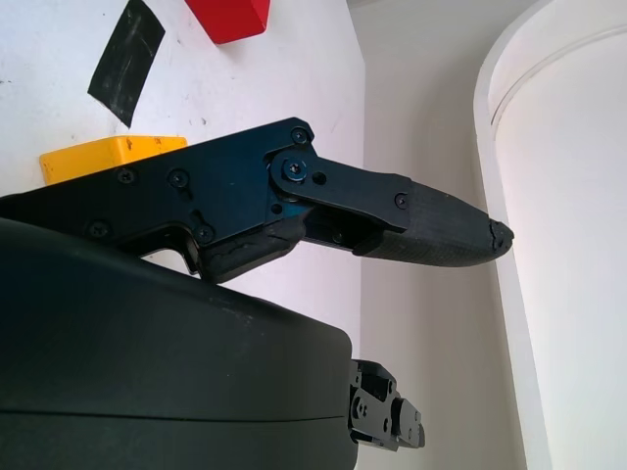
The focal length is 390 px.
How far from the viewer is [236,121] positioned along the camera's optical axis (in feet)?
1.100

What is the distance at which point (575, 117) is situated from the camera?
0.984 metres

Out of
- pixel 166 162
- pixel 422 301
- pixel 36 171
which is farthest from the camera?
pixel 422 301

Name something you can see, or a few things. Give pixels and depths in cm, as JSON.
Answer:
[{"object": "yellow block", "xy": [103, 155], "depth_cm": 15.6}]

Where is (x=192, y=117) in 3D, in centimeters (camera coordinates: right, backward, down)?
(-9.3, -27.6, -8.5)

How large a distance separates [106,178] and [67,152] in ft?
0.364

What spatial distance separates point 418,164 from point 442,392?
23.36 inches

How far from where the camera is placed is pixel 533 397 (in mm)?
668

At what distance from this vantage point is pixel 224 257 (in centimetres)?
8.2

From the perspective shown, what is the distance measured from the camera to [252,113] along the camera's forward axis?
0.366 metres

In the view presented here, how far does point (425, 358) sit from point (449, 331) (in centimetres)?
8.8

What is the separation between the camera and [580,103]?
3.247 feet

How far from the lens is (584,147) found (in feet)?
3.111

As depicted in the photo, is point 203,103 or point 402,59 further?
point 402,59

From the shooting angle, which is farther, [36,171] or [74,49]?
[74,49]

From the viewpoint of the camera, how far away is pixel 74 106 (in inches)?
7.35

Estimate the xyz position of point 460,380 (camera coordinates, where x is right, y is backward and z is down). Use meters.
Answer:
(0.323, -0.886, 0.334)
